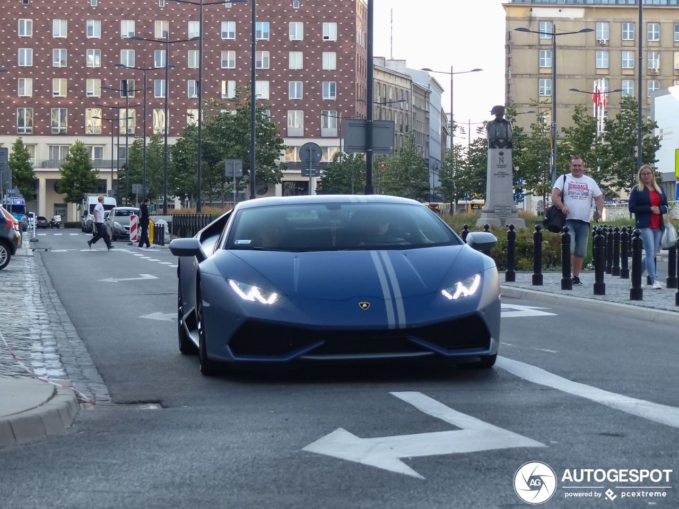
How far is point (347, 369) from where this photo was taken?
27.3 ft

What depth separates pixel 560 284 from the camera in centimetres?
1723

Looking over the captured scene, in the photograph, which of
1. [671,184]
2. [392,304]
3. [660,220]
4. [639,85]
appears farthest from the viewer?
[671,184]

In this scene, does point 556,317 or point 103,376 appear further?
point 556,317

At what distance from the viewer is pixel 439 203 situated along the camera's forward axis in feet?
261

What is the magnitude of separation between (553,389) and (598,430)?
1529 millimetres

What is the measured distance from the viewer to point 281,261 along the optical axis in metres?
7.86

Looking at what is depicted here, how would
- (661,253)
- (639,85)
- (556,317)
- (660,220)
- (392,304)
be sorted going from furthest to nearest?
(639,85)
(661,253)
(660,220)
(556,317)
(392,304)

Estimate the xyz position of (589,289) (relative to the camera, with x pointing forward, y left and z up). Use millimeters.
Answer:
(16594, -3472, -482)

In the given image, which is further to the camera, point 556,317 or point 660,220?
point 660,220

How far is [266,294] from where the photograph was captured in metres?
7.52

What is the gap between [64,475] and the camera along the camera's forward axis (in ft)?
16.4

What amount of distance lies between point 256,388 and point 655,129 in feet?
230

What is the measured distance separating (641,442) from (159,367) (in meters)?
4.31

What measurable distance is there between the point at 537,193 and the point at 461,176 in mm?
5218

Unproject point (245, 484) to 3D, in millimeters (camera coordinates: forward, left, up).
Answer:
(4730, 371, -912)

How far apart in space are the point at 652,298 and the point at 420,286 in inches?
319

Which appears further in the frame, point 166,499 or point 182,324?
point 182,324

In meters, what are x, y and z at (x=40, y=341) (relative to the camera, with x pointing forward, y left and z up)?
(10.73, 2.69, -0.78)

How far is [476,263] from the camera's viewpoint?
26.3ft

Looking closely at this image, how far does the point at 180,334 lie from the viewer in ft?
32.1

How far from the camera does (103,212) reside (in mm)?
41156

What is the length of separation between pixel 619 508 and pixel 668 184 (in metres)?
72.1
